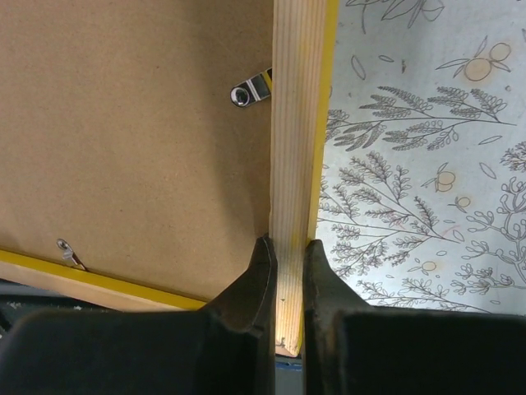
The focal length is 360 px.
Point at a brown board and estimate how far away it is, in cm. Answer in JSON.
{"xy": [106, 154], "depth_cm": 16.2}
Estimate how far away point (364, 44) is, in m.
0.167
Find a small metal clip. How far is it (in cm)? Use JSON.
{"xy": [67, 255], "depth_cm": 20.2}
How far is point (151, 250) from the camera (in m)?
0.180
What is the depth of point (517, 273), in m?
0.232
